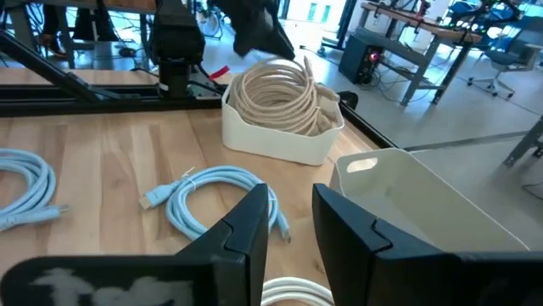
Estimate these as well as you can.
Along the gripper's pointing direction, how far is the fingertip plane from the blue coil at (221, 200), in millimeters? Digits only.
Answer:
226
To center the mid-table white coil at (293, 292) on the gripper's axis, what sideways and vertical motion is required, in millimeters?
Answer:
right 13, down 174
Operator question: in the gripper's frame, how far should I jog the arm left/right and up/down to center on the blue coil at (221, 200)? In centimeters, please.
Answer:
left 7.5, down 13.4
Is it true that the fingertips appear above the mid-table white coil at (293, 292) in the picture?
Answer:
yes
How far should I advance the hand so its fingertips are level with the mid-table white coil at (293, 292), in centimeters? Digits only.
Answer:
11.4
